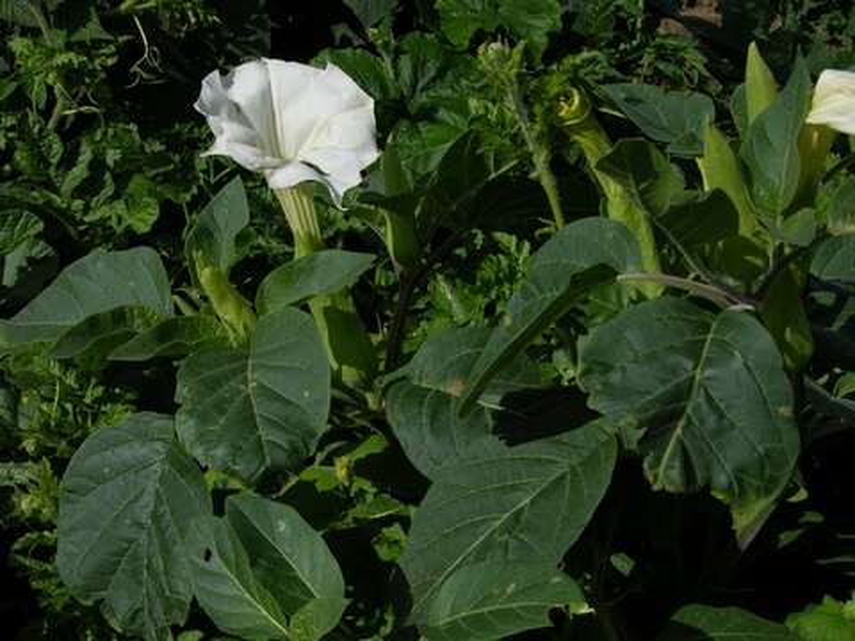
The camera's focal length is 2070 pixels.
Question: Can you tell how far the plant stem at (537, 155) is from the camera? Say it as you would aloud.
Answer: One hundred thirty-two centimetres

